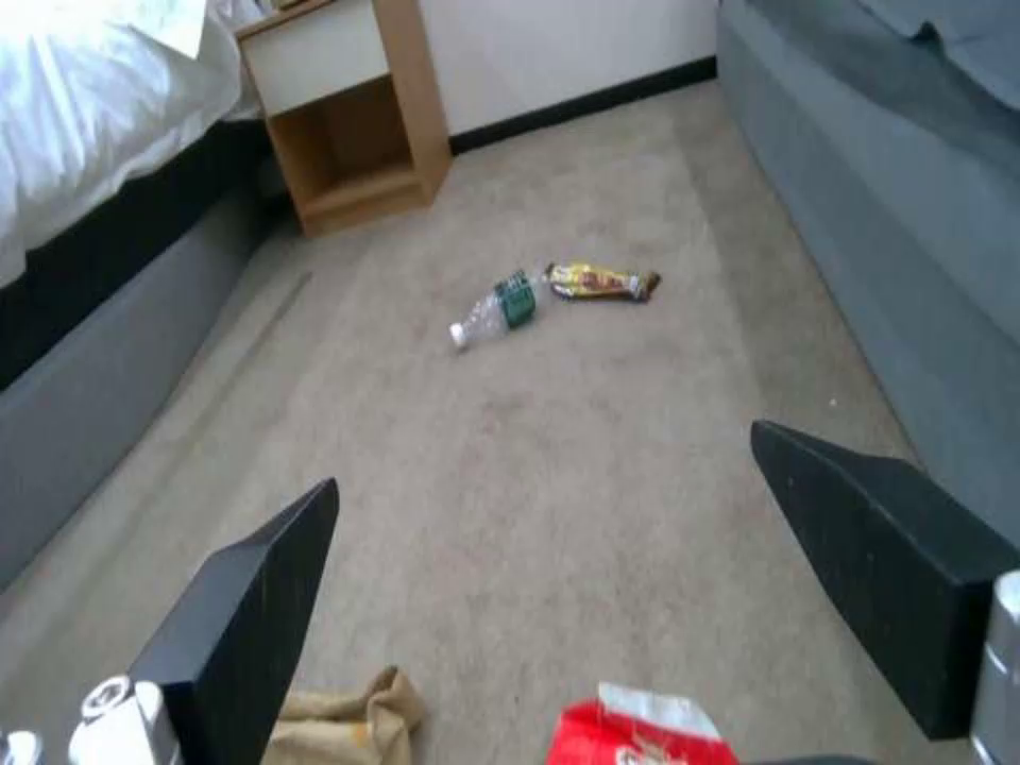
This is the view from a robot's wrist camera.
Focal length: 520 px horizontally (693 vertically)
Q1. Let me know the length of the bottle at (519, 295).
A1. 7.1 in.

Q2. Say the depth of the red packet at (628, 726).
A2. 14.8 in.

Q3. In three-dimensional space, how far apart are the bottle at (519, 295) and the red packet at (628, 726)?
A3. 22.4 in.

